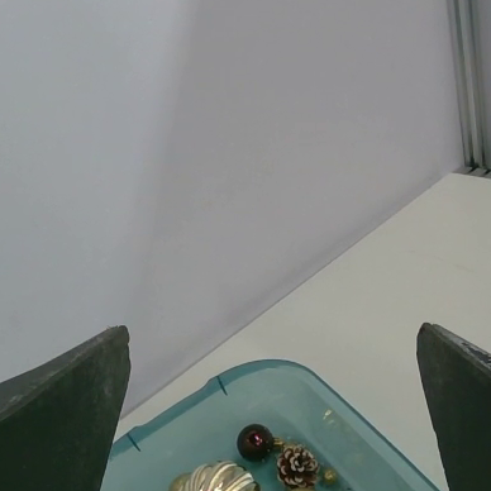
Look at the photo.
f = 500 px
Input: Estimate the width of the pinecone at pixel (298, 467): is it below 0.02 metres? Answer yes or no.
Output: No
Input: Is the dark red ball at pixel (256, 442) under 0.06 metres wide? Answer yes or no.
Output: Yes
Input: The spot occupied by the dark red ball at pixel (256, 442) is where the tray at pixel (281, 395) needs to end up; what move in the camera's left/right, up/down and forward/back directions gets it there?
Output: 0.02 metres to the left, 0.04 metres down and 0.01 metres back
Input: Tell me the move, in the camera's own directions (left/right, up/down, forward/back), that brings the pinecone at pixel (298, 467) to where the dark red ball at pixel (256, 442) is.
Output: 0.04 metres to the left, 0.01 metres up and 0.04 metres forward
